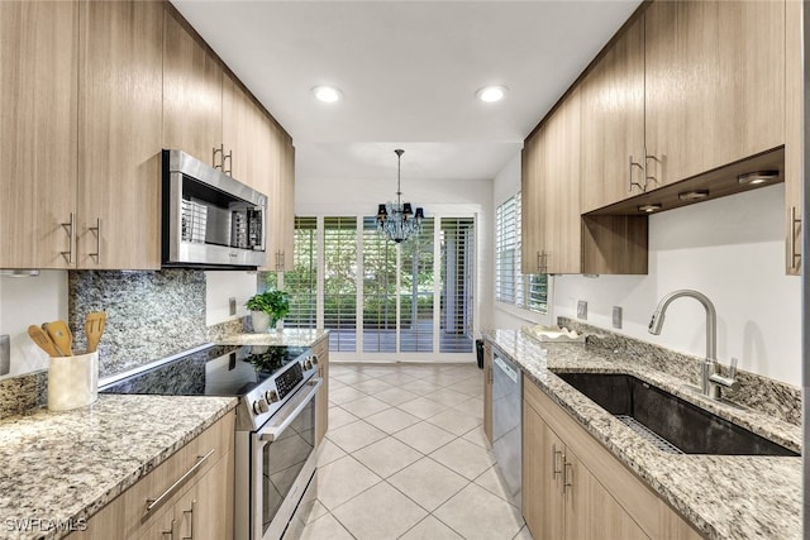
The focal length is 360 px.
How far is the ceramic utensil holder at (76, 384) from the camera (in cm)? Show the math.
Opposite edges: (74, 353), (74, 409)
Actual size across the line of sight ≈ 18.6 cm
Apparent size = 409 − 353 = 56 px
Depth = focal length × actual size / apparent size = 360 × 18.6 / 56 = 119.6 cm
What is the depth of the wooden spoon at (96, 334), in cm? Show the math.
Opposite edges: (96, 311), (91, 352)
Actual size across the line of sight ≈ 14.8 cm
Apparent size = √((96 − 91)² + (352 − 311)²) = 41 px
Depth = focal length × actual size / apparent size = 360 × 14.8 / 41 = 130.0 cm
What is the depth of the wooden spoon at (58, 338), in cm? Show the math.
Opposite edges: (48, 322), (71, 355)
Actual size across the line of sight ≈ 13.3 cm
Apparent size = √((71 − 48)² + (355 − 322)²) = 40 px
Depth = focal length × actual size / apparent size = 360 × 13.3 / 40 = 119.7 cm
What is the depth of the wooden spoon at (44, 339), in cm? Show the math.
Opposite edges: (29, 326), (58, 357)
Actual size across the line of sight ≈ 13.9 cm
Apparent size = √((58 − 29)² + (357 − 326)²) = 42 px
Depth = focal length × actual size / apparent size = 360 × 13.9 / 42 = 119.1 cm
